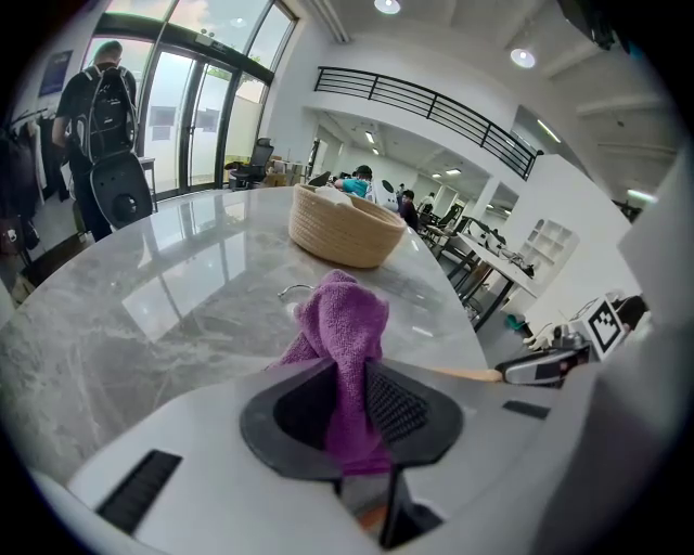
Where along the depth axis is the purple cloth at (341, 325), counting from the camera in inches? Round it. Use a full sentence. -> The camera is separated from the purple cloth at (341, 325) by 4 in.
Relative to the camera, is the point at (234, 166) nearer than the woven basket at (345, 227)? (yes/no) -> No
From the camera's point of view, how much farther is the point at (370, 155) than the point at (371, 126) in inches? Round it. Use a full sentence. -> The range offset of the point at (370, 155) beyond the point at (371, 126) is 57 in.
Depth estimate for the point at (351, 227), please. In inches, please. Round it. Use a full sentence. -> The point at (351, 227) lies at roughly 9 in from the camera.
depth from camera for the point at (233, 370)
In inches, please. Round it. Use a full sentence. -> Relative to the camera, the point at (233, 370) sits at a depth of 4 in.
